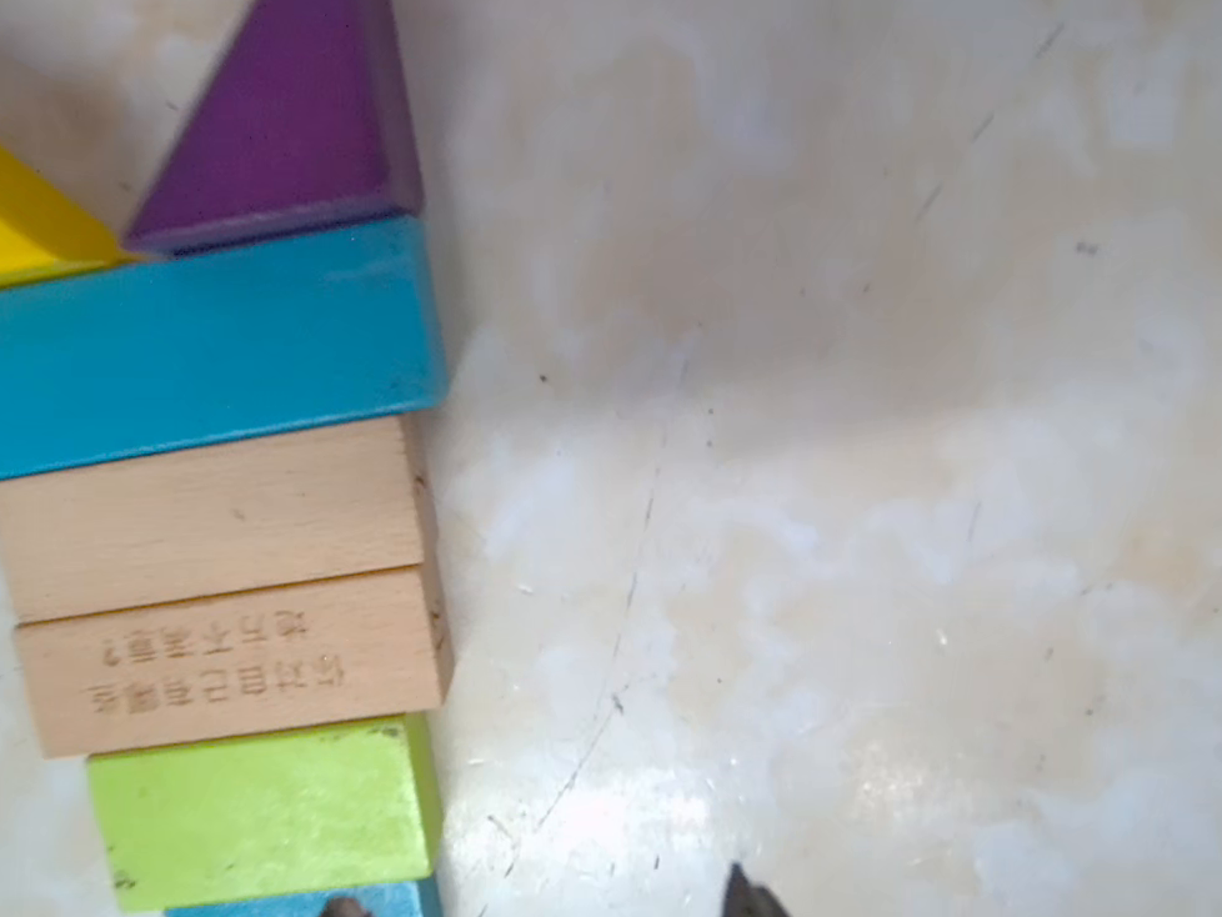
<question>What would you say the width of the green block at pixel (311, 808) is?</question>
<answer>0.029 m</answer>
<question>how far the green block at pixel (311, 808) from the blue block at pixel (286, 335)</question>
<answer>0.079 m</answer>
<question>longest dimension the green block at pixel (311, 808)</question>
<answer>0.063 m</answer>
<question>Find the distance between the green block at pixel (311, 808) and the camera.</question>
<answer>0.152 m</answer>
